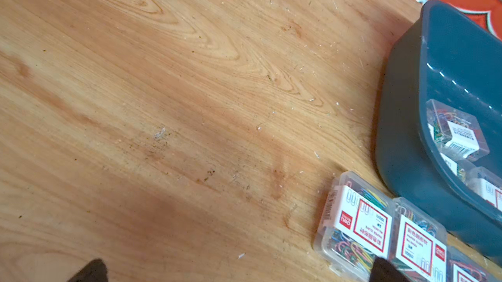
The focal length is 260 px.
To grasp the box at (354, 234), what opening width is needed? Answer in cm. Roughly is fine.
Somewhere near 5cm.
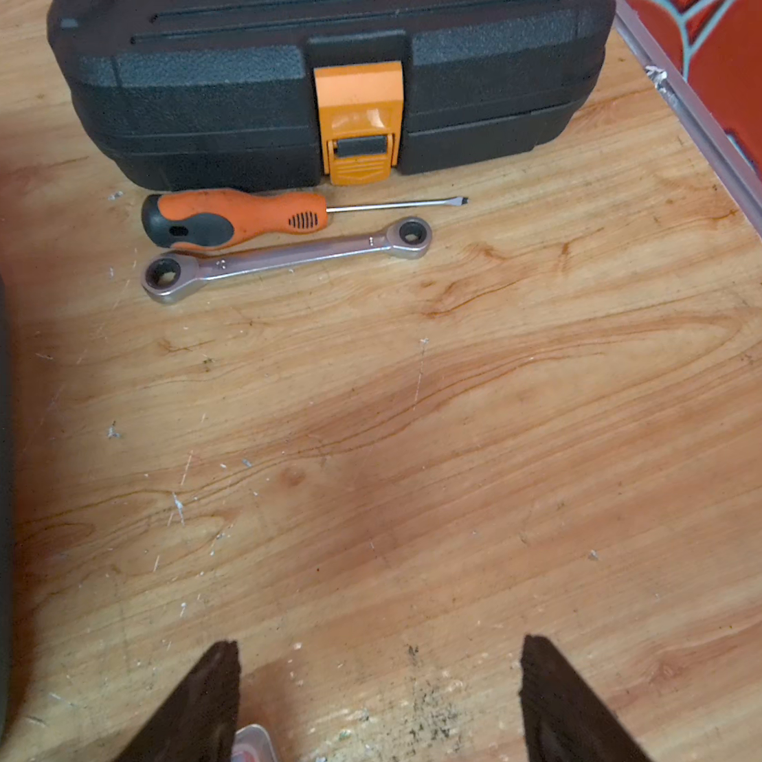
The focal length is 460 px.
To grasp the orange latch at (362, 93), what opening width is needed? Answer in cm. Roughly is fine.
Somewhere near 4cm.
